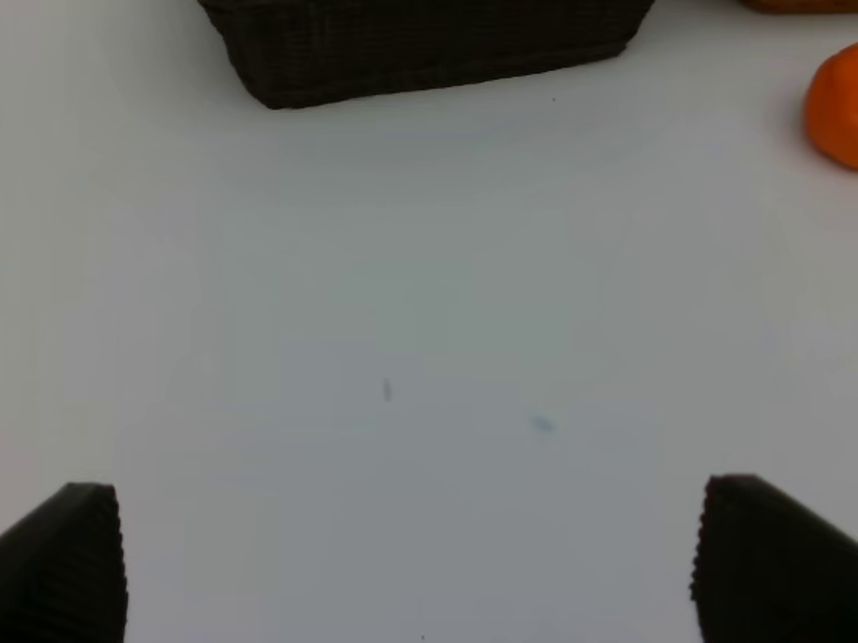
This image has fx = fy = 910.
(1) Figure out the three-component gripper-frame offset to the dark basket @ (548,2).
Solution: 9.0 cm right, 2.2 cm up, 43.1 cm forward
